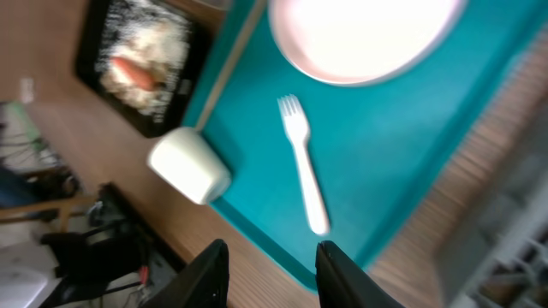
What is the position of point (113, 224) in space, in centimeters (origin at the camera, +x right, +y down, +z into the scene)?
(-27.0, 12.3, 47.0)

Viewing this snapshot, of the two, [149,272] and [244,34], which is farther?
[149,272]

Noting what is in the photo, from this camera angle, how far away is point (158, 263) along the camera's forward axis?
433 millimetres

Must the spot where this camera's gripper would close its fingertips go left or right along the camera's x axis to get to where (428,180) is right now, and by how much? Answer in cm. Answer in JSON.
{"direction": "right", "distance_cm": 14.4}

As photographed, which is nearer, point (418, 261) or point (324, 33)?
point (418, 261)

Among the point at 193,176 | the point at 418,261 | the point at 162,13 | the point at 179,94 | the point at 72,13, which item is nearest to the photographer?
the point at 418,261

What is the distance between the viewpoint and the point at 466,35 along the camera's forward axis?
24.2 cm

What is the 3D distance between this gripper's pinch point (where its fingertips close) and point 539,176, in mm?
188

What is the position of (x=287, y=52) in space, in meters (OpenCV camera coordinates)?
(0.018, -0.112, 0.311)

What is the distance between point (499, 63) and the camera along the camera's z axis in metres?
0.23

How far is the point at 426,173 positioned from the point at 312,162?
0.12 metres

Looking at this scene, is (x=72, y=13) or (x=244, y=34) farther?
(x=72, y=13)

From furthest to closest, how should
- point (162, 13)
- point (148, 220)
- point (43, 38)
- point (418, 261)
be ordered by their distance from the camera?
point (43, 38)
point (148, 220)
point (162, 13)
point (418, 261)

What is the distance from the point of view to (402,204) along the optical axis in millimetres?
270

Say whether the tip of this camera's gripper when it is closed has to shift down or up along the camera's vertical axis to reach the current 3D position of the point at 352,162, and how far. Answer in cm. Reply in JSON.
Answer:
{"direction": "up", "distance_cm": 2.4}

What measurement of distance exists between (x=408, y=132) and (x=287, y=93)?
0.14 metres

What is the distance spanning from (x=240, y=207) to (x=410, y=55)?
0.878 ft

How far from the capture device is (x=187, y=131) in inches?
14.25

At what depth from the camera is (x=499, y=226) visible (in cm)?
18.4

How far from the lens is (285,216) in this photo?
343mm

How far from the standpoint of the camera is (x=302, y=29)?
1.028ft

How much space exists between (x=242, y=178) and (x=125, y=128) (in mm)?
272

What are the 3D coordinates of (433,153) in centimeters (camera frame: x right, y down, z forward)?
(15.2, 0.1, 25.9)

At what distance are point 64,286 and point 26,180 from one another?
1.70 metres

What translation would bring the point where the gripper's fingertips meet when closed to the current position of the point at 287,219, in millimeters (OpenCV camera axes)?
(20, 48, 247)

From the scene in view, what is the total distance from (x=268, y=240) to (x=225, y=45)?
262 mm

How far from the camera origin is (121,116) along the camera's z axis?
0.51 m
